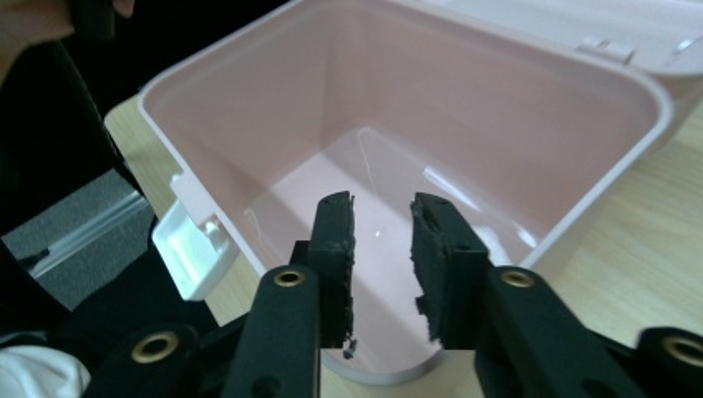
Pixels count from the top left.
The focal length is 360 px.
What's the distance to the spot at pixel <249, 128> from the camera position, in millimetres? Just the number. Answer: 266
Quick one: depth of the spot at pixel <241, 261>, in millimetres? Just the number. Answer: 276
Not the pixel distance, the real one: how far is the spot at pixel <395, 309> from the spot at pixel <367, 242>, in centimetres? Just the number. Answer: 5.4
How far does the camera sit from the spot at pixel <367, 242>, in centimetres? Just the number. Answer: 26.3
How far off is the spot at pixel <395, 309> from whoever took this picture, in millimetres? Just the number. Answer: 229
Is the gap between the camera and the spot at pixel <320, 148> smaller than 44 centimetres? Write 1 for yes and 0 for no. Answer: 1
